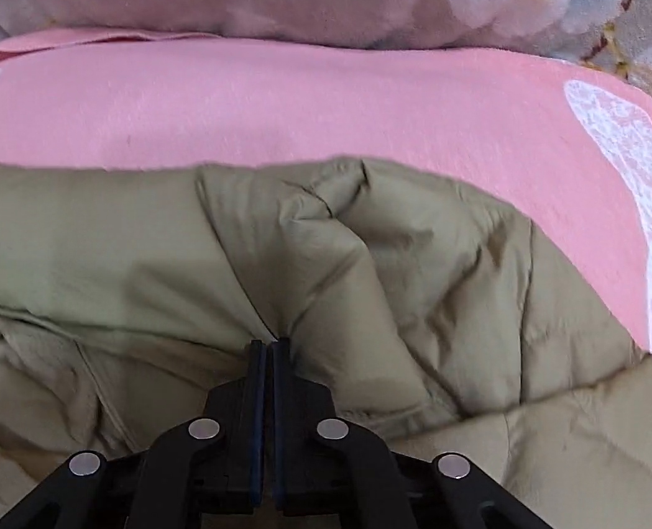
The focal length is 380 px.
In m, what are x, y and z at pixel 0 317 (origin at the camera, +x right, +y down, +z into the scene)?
(-0.119, 0.021, 0.104)

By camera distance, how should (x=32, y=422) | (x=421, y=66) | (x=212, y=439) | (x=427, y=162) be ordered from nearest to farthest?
(x=212, y=439)
(x=32, y=422)
(x=427, y=162)
(x=421, y=66)

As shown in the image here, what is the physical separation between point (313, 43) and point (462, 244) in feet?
0.74

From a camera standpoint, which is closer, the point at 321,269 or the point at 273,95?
the point at 321,269

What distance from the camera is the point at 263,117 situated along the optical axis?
188 millimetres

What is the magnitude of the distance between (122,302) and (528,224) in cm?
13.7

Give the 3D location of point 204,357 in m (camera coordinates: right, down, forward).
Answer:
(-0.035, 0.028, 0.107)

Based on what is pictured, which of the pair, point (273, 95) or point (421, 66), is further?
point (421, 66)

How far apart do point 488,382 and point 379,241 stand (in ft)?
0.17

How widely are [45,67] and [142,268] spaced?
0.832ft

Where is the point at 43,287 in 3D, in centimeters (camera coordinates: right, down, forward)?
(-9.0, 0.8, 9.9)

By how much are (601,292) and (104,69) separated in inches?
12.96

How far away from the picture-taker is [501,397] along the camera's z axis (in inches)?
3.95

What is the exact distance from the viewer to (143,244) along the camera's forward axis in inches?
3.97

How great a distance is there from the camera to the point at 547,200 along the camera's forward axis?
0.18m

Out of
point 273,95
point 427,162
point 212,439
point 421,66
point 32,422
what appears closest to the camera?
point 212,439

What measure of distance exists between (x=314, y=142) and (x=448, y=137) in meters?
0.07

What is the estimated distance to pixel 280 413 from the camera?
0.08 meters

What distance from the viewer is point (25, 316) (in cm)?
10.3

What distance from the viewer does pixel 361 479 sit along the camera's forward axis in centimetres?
6.1

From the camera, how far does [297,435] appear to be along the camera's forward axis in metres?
0.07

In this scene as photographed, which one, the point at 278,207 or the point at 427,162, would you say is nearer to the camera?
the point at 278,207

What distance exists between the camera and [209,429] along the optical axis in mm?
70
